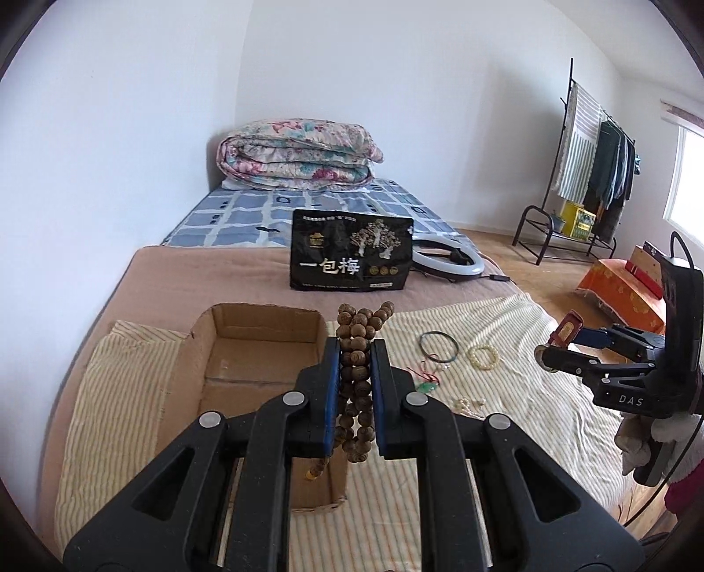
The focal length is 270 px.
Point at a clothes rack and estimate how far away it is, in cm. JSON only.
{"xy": [583, 253], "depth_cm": 221.9}
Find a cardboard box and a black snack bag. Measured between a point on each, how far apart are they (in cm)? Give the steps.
Cardboard box: pixel (245, 354), depth ≈ 35.2 cm
Black snack bag: pixel (338, 249), depth ≈ 50.0 cm
Difference across the image ≈ 20.3 cm
Depth difference = 50.0 - 35.2 = 14.8 cm
Distance = √(difference across the image² + depth difference²) = √(20.3² + 14.8²) = 25.1 cm
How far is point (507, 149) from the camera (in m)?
1.711
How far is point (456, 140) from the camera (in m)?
1.634
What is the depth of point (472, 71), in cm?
134.7
